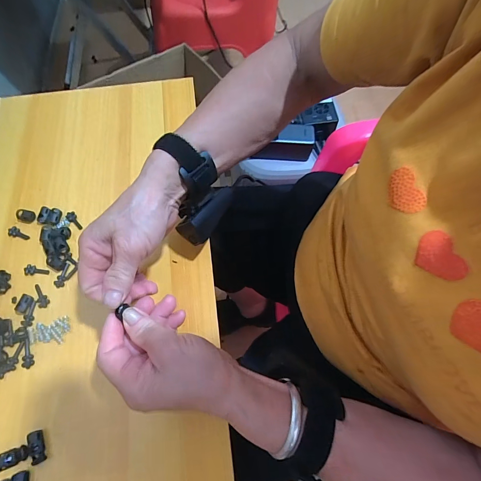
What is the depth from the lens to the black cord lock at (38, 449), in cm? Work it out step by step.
Opposite edges: (33, 431), (39, 463)
True size across the line of sight ≈ 3.1 cm
Size in the image = √((39 − 33)² + (463 − 431)²) = 33 px
Focal length ≈ 300 px
Distance from the camera = focal length × true size / size in the image = 300 × 3.1 / 33 = 28.2 cm
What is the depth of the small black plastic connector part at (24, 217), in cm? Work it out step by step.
Opposite edges: (16, 216), (36, 216)
True size across the line of sight ≈ 2.5 cm
Size in the image = 36 − 16 = 20 px
Distance from the camera = focal length × true size / size in the image = 300 × 2.5 / 20 = 37.5 cm
